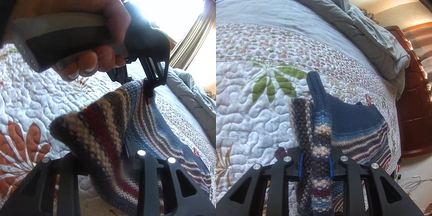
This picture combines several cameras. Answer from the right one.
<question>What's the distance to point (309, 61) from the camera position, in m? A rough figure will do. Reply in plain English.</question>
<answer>Estimated at 0.26 metres.</answer>
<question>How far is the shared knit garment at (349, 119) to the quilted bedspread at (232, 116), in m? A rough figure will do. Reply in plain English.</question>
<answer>About 0.24 metres, straight-line.</answer>
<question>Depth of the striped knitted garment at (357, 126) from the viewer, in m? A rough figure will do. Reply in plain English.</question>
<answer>I'd estimate 0.25 metres.</answer>
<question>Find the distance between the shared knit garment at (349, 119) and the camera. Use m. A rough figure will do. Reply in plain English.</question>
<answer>0.25 metres, roughly.</answer>
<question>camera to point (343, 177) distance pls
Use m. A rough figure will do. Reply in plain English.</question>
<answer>Looks like 0.07 metres.</answer>
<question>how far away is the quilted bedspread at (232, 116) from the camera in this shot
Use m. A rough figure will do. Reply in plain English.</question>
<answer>That's 0.11 metres.</answer>
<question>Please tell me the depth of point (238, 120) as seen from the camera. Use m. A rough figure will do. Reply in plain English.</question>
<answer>Its depth is about 0.11 metres.</answer>
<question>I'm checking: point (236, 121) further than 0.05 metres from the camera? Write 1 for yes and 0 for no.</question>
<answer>1</answer>
